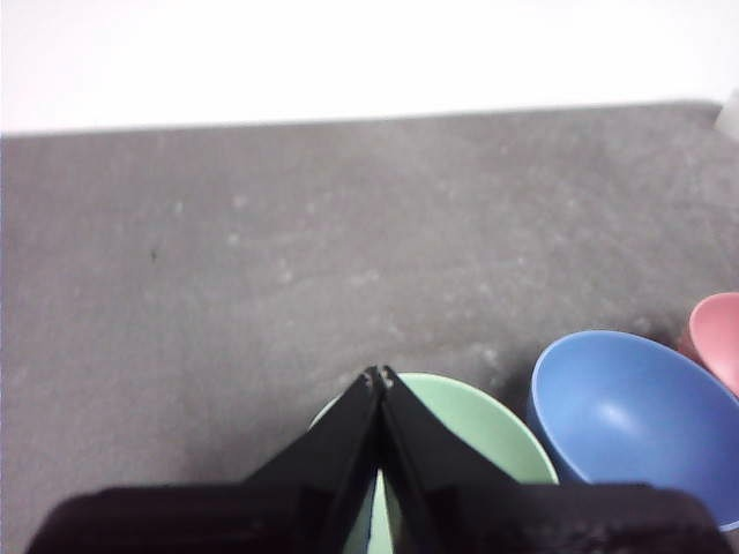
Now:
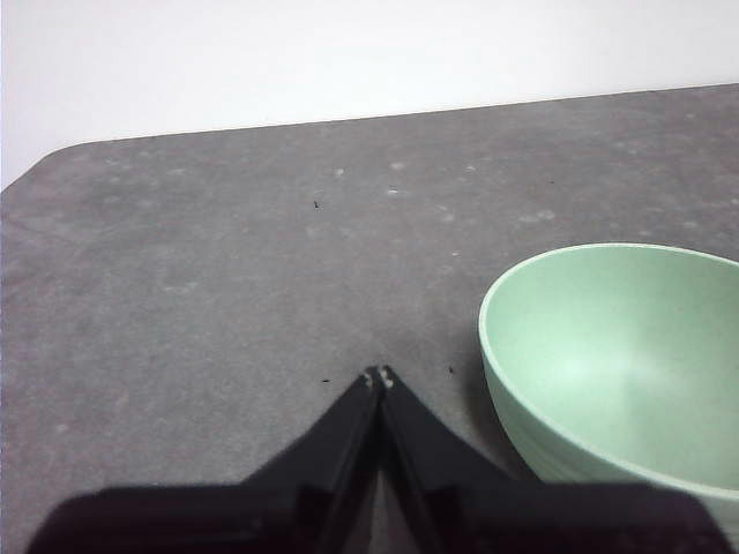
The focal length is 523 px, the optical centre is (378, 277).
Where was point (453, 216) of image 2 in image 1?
[291, 274]
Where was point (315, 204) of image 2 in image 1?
[153, 255]
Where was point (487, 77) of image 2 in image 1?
[331, 93]
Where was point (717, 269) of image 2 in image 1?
[475, 397]
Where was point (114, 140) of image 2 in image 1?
out of view
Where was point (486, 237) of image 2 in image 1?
[319, 302]
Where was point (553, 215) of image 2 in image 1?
[378, 275]
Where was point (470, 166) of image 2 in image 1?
[310, 206]
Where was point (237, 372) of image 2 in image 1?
[78, 484]
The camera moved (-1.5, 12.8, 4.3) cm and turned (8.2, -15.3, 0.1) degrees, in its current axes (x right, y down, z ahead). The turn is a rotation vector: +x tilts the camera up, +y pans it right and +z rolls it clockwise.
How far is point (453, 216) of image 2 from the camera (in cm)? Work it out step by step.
Same point in image 1: (291, 274)
Lens distortion: small
Without the rotation = (291, 274) rotated by (-8.2, 15.3, -0.1) degrees = (432, 349)
Disparity in y = 349 − 216 = 133 px
Pixels from centre = 349 − 277 = 72 px
Depth = (focal length × move down − pixels from centre × move ahead) ÷ disparity = (523 × 12.8 − 72 × 4.3) ÷ 133 = (6694.4 − 309.6) ÷ 133 = 6384.8 ÷ 133 = 48.0 cm
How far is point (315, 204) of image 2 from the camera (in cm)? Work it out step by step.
Same point in image 1: (153, 255)
Lens distortion: small
Without the rotation = (153, 255) rotated by (-8.2, 15.3, -0.1) degrees = (304, 330)
Disparity in y = 330 − 204 = 126 px
Pixels from centre = 330 − 277 = 53 px
Depth = (focal length × move down − pixels from centre × move ahead) ÷ disparity = (523 × 12.8 − 53 × 4.3) ÷ 126 = (6694.4 − 227.9) ÷ 126 = 6466.5 ÷ 126 = 51.3 cm
